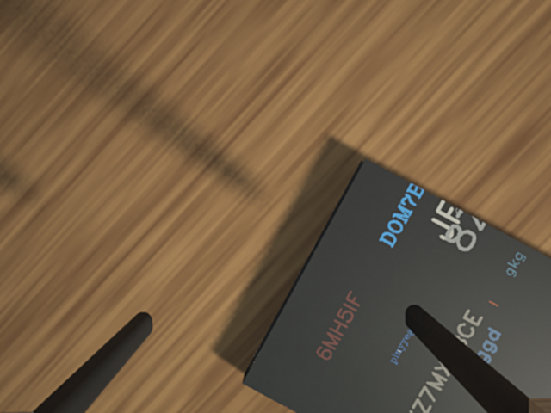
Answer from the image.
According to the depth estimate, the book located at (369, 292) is seven inches from the camera.
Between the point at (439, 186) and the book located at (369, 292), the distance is three inches.
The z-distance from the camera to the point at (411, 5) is seven inches.
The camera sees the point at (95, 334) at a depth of eight inches.
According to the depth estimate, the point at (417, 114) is eight inches from the camera.
